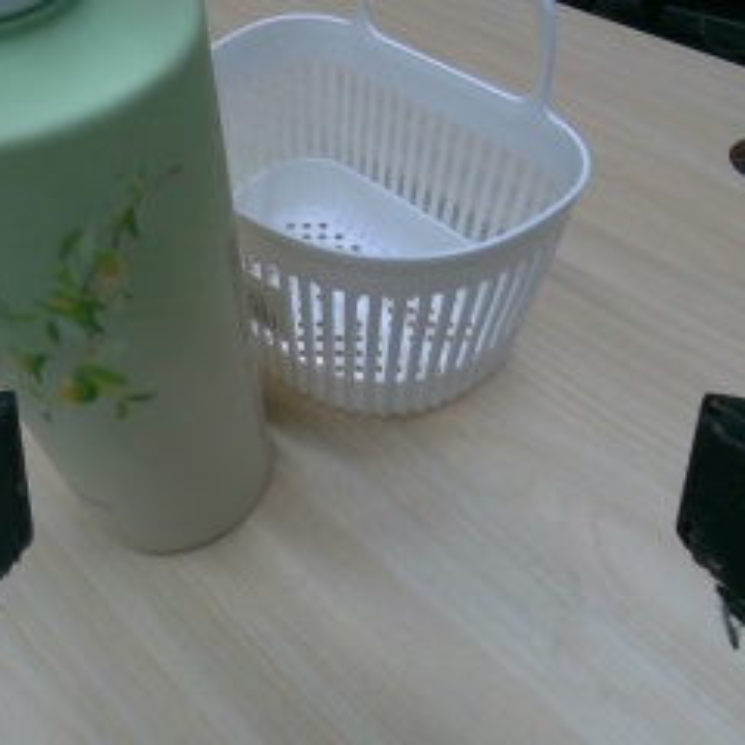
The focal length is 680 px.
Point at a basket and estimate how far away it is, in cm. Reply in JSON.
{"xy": [411, 172], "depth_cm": 31.1}
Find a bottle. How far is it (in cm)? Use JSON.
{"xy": [13, 116], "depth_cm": 11.2}
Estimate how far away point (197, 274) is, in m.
0.159
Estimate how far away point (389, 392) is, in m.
0.269
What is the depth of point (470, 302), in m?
0.227
